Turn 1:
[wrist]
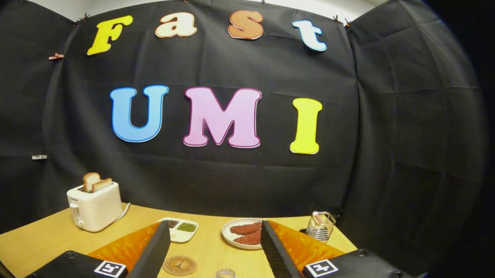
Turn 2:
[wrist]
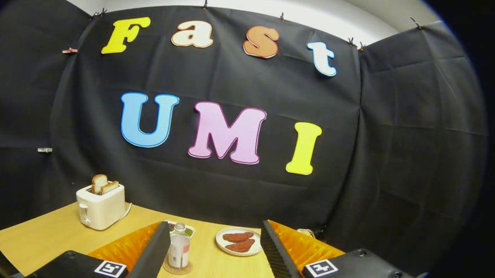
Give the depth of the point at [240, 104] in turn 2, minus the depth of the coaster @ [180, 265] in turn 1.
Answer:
56.6 cm
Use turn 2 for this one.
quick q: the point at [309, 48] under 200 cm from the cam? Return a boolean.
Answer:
true
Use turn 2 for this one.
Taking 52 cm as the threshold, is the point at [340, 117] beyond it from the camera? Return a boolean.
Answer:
true
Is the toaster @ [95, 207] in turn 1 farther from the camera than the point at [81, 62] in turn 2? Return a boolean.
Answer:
false
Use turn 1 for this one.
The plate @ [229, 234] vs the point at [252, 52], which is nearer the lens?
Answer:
the plate @ [229, 234]
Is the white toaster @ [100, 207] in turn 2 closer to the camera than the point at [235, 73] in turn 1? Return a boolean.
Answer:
true
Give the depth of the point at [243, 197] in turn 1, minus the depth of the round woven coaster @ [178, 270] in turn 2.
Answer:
45.5 cm
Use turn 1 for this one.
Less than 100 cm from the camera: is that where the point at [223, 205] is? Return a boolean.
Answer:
true
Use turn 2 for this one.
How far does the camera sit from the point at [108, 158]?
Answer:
~79.8 cm
